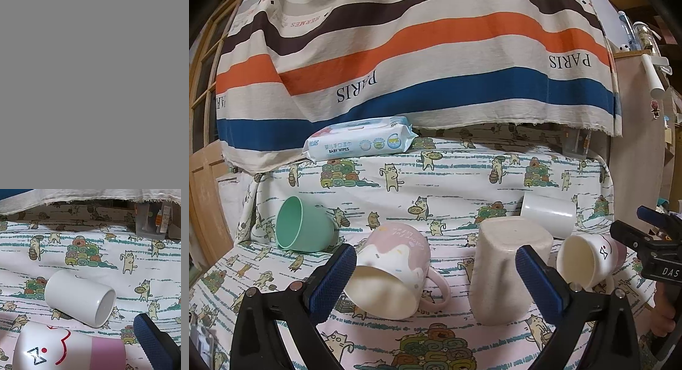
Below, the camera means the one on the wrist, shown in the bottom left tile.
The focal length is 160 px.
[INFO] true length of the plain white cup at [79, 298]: 13 centimeters.
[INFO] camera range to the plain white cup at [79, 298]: 27 centimeters.
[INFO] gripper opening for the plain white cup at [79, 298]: 7 centimeters.
